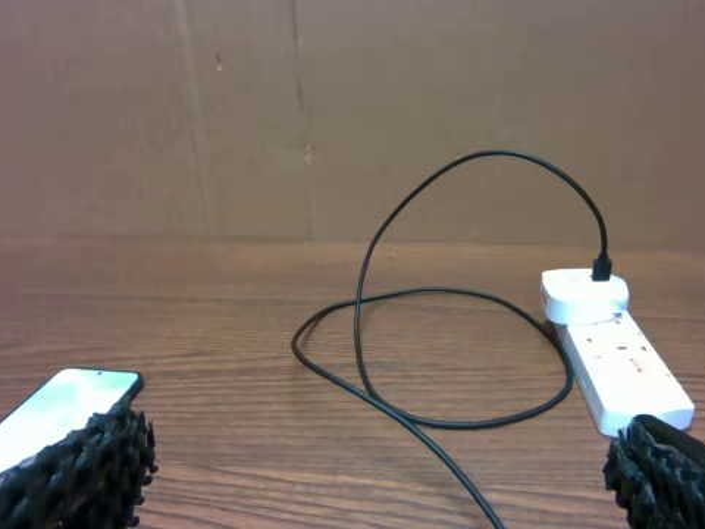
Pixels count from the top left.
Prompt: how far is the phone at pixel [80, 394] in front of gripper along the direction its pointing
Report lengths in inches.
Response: That'd be 8.5 in.

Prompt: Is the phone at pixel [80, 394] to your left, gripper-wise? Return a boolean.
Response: true

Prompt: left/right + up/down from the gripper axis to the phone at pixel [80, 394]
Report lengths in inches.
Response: It's 9.6 in to the left and 6.8 in down in the gripper's frame.

